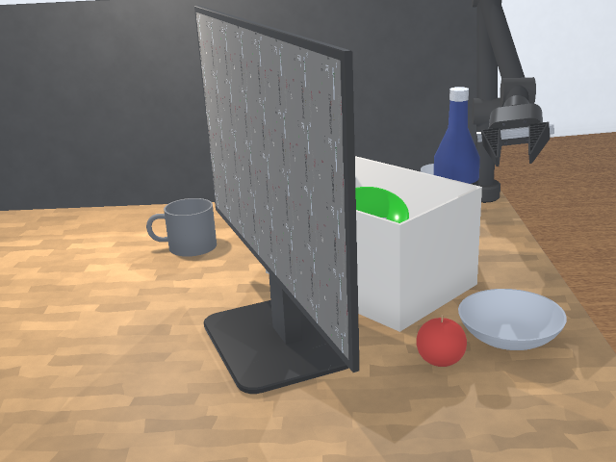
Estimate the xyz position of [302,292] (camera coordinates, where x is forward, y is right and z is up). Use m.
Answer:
(0.870, -0.006, -0.074)

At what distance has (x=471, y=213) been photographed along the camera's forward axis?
111.1cm

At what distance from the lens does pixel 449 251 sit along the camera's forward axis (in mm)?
1096

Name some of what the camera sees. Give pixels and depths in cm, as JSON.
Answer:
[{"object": "mug", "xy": [187, 227], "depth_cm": 131.3}]

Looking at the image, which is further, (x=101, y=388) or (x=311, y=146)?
(x=101, y=388)

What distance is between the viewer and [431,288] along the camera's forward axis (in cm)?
108.6

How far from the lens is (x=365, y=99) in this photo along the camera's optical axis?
170.9 centimetres

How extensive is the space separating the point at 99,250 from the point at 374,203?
21.69 inches

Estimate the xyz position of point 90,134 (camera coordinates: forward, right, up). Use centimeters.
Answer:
(174.9, -52.9, 23.6)

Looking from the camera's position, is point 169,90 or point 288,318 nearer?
point 288,318

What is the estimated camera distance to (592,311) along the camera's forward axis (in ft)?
8.505

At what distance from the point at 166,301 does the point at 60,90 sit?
2.573 feet

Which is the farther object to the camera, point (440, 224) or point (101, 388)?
point (440, 224)

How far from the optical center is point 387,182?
1250 mm

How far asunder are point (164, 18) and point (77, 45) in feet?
0.706

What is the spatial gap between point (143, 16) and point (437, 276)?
38.22 inches

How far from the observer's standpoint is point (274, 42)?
0.795 meters

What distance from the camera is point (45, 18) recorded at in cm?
164.4
